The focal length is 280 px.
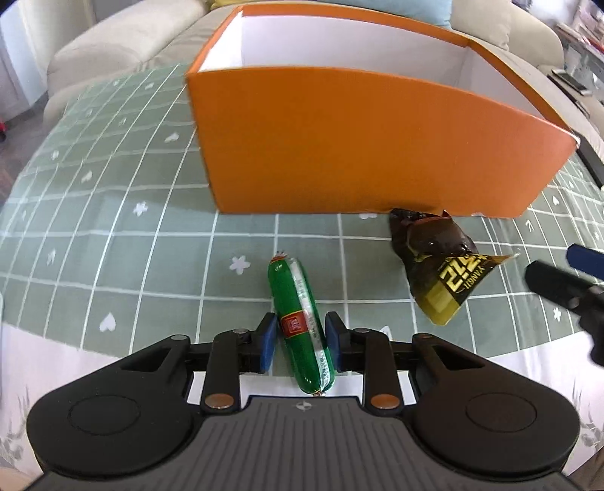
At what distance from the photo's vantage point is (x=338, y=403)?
60 mm

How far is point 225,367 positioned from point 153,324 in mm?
119

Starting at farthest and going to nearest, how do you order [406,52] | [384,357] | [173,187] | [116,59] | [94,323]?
[116,59]
[406,52]
[173,187]
[94,323]
[384,357]

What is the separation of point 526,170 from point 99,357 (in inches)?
13.87

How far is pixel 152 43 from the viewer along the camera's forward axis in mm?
445

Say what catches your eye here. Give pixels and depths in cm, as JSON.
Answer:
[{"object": "green sausage stick", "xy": [299, 321], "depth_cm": 14.5}, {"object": "orange box", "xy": [370, 147], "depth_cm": 15.8}, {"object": "dark brown snack packet", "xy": [438, 264], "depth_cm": 16.6}]

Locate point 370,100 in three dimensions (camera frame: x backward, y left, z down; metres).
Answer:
(-0.129, -0.035, -0.079)

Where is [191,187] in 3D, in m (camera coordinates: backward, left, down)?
(-0.223, 0.096, -0.056)

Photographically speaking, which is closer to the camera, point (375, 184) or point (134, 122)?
point (375, 184)

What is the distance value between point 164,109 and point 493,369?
384mm

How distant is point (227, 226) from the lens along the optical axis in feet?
0.674

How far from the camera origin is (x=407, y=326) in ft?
0.574

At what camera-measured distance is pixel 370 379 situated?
7.1cm

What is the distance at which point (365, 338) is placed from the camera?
0.329 feet

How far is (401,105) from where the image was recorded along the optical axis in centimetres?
13.1

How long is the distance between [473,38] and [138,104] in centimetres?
106.5

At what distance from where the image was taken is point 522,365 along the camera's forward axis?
0.522ft

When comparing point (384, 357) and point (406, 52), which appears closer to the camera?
point (384, 357)
